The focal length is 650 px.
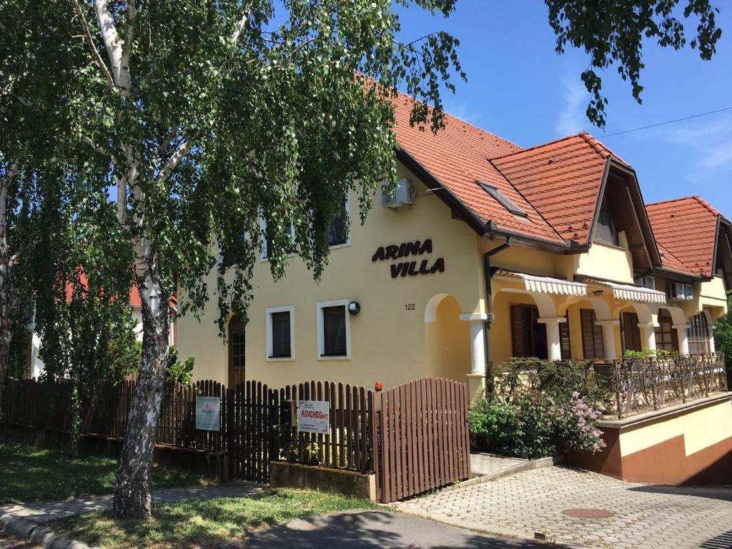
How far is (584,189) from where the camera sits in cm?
1608

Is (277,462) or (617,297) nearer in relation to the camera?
(277,462)

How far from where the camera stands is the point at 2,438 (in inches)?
648

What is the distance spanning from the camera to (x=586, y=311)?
18.8m

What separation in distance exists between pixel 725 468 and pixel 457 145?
478 inches

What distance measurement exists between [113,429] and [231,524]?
7.22m

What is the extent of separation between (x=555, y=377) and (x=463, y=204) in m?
3.85

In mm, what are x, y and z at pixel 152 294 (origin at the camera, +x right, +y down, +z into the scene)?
(-2541, 243, 7684)

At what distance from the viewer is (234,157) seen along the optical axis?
7801mm

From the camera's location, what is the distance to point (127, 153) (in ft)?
24.5

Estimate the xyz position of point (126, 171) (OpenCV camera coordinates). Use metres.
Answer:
(-2.63, -1.13, 7.08)

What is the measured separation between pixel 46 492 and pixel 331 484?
4150mm

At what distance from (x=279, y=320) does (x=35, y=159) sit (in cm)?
1002

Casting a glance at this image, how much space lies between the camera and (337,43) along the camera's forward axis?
8602 mm

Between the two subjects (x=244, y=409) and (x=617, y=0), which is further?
(x=244, y=409)

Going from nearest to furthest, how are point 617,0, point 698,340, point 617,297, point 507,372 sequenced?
1. point 617,0
2. point 507,372
3. point 617,297
4. point 698,340

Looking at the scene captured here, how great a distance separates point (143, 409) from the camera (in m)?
7.58

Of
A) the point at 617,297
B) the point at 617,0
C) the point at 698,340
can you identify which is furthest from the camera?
the point at 698,340

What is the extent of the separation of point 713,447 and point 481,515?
1256 cm

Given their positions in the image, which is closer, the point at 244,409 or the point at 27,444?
the point at 244,409

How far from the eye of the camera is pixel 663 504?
9.55 meters

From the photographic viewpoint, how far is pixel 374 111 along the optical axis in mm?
8938

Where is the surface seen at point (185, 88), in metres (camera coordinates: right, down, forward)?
(-2.07, -2.13, 7.39)
